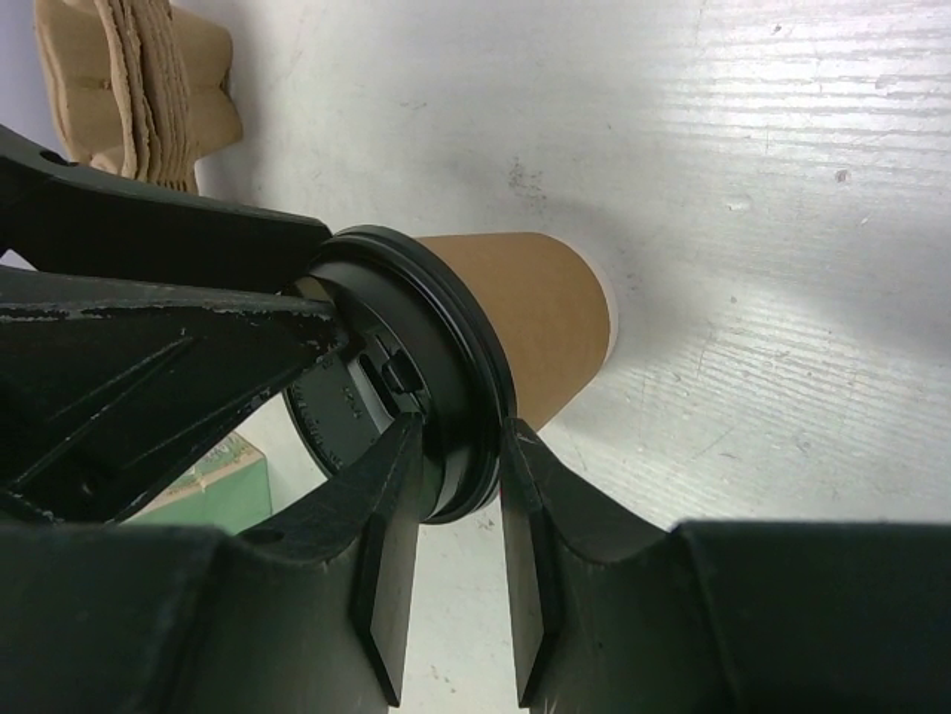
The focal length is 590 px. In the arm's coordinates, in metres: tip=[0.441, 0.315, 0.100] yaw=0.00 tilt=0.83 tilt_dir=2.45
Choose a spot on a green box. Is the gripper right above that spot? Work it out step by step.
Green box: pixel (223, 491)
Spot straight below the gripper: (460, 428)
Error right in the picture ≈ -0.294 m
Error up in the picture ≈ -0.185 m
Picture right, in the arm's axes = (cos(yaw), sin(yaw)) = (cos(0.00), sin(0.00)) = (1.000, 0.000)
Picture up, in the arm's axes = (-sin(yaw), cos(yaw)) = (0.000, 1.000)
Move = error right × picture right + error up × picture up = -0.294 × (1.000, 0.000) + (-0.185) × (0.000, 1.000) = (-0.294, -0.185) m
New position = tip + move = (0.441, 0.315) + (-0.294, -0.185) = (0.147, 0.130) m
Length of the move = √((-0.294)² + (-0.185)²) = 0.347 m
Lined up (within 0.02 m)? 0.347 ≥ 0.02, so no
